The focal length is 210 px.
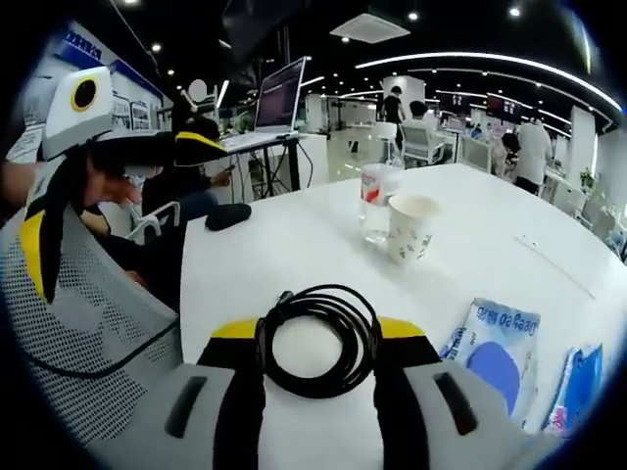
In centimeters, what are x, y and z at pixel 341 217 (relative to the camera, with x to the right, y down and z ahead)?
(4.5, -2.6, 39.0)

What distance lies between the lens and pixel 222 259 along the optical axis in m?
0.29

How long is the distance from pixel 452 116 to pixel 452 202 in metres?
3.43

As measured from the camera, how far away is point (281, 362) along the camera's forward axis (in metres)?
0.16

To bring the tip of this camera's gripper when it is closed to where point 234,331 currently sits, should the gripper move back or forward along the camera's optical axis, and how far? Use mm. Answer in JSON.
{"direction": "back", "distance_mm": 39}

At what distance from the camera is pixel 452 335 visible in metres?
0.16

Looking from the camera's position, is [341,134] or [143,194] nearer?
[143,194]

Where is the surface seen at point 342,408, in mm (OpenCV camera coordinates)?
(19, 139, 118)

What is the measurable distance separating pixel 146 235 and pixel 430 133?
9.982ft

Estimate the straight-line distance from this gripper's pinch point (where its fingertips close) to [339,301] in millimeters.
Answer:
85

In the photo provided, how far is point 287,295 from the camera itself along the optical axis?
0.22 m

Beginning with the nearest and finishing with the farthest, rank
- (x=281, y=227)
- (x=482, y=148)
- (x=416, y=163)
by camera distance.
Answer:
(x=281, y=227) < (x=482, y=148) < (x=416, y=163)

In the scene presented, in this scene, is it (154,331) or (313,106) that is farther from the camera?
(313,106)

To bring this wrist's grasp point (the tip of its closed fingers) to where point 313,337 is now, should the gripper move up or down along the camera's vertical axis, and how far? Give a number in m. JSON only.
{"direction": "down", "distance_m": 0.047}

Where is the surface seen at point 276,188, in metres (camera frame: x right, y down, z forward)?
(-0.352, -0.371, 1.731)

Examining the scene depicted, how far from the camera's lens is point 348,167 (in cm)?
370.3

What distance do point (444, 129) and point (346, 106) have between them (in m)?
2.98

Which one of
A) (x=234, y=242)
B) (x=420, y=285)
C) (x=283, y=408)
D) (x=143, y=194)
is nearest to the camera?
(x=283, y=408)

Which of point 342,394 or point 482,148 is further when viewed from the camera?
point 482,148

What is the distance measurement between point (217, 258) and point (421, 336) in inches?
11.80

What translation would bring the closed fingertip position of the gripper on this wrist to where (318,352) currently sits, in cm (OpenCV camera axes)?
(-1.0, 5.5, 4.0)

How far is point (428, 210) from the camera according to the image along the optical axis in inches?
9.60

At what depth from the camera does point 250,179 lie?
1646mm

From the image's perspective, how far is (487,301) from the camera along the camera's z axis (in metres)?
0.17

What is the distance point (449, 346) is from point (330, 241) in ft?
0.75

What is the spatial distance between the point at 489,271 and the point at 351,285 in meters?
0.22

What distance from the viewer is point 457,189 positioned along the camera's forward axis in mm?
529
